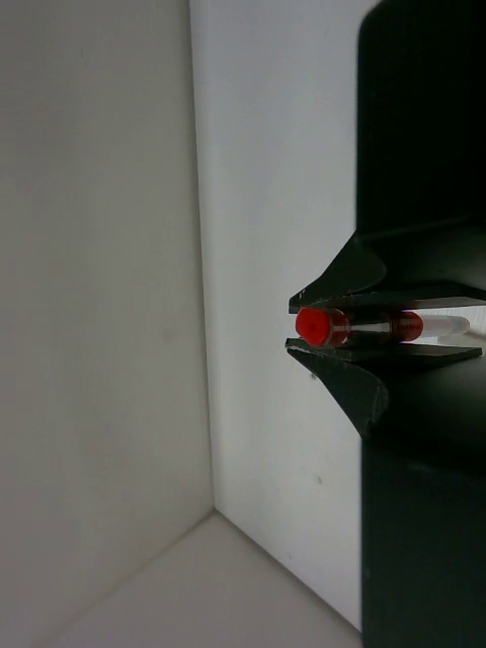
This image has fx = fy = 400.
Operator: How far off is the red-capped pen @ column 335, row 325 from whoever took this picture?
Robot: about 98mm
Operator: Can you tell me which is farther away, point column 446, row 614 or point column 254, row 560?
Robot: point column 254, row 560
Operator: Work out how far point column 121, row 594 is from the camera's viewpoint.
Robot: about 811mm
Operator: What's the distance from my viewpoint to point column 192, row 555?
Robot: about 896mm
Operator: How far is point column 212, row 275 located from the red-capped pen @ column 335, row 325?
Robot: about 625mm
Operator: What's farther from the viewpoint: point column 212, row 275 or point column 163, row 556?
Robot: point column 163, row 556
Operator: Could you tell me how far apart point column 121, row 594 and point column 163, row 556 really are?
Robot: about 107mm
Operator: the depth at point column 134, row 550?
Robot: about 808mm
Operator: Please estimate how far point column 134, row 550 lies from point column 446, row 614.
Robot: about 921mm
